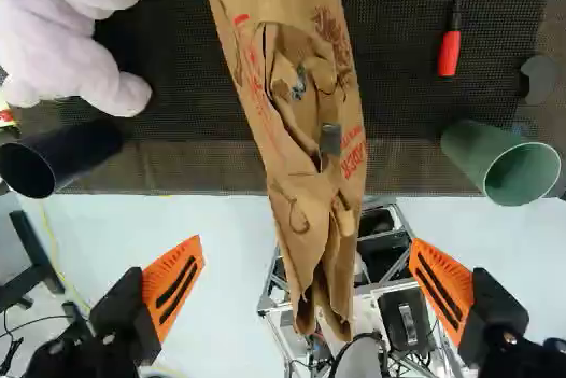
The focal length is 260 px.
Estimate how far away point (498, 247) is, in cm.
125.8
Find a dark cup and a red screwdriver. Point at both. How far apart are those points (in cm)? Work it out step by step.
Dark cup: at (58, 157), depth: about 36.2 cm
Red screwdriver: at (449, 51), depth: about 38.4 cm
Offset in the image plane: about 59.4 cm
Depth offset = 38.4 - 36.2 = 2.2 cm
Total distance = sqrt(offset in the image plane^2 + depth offset^2) = sqrt(59.4^2 + 2.2^2) = 59.4 cm
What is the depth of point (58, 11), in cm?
30.9
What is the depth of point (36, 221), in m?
1.420
